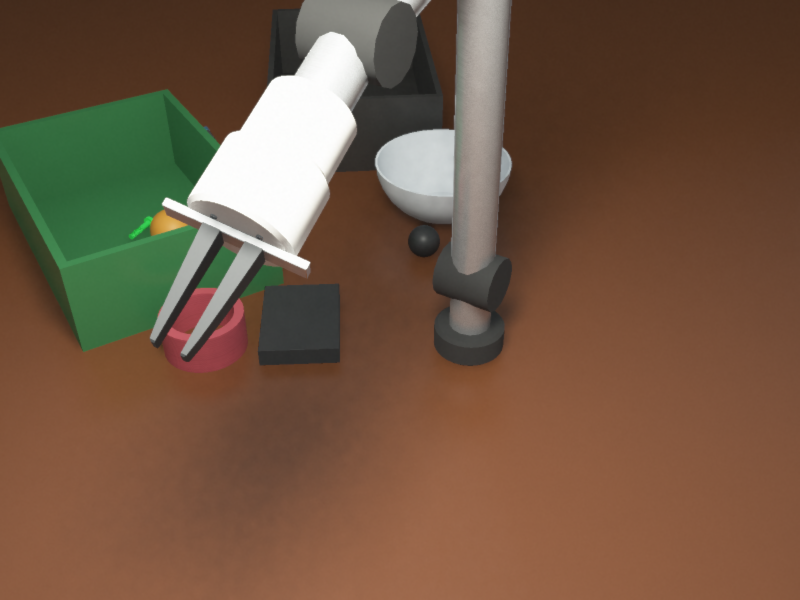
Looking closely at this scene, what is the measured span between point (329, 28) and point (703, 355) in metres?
0.63

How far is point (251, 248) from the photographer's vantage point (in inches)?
23.23

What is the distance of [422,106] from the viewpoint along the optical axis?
1339 mm

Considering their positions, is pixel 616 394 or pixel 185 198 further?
pixel 185 198

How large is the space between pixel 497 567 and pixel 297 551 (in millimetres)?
185

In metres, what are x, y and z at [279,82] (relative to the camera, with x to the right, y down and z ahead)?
(-0.083, -0.149, 0.619)

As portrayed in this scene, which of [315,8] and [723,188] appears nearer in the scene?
[315,8]

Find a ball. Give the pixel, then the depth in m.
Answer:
[424,241], 1.185 m

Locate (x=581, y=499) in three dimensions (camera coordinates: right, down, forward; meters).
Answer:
(0.178, 0.196, 0.887)

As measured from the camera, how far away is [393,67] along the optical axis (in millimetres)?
663

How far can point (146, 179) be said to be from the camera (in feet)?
4.50

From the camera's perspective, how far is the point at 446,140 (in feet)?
4.42

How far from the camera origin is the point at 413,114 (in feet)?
4.42

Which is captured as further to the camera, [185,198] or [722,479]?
[185,198]

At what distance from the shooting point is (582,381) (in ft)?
3.35

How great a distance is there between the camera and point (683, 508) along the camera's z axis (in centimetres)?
87.9

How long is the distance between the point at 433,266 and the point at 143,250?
0.38 m

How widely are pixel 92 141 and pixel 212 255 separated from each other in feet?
2.68
